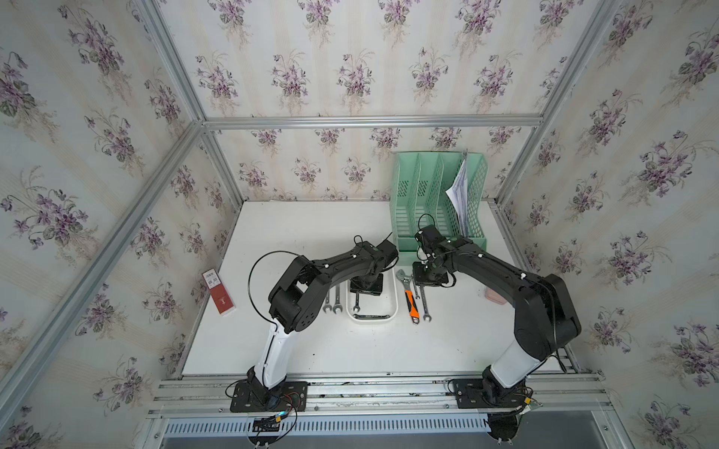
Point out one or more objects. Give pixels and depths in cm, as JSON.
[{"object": "silver open end wrench", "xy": [427, 315], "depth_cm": 89.4}, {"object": "aluminium rail frame", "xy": [336, 403], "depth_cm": 74.1}, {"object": "white papers in organizer", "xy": [458, 191], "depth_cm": 88.3}]
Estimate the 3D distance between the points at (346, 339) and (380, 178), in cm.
66.0
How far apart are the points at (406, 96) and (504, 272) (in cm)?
68.2
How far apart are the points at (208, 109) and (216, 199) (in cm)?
33.8
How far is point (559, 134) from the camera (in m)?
0.933
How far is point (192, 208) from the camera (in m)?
0.944
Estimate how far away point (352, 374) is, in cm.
80.1
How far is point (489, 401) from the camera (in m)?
0.718
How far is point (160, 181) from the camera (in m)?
0.738
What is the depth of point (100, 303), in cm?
60.3
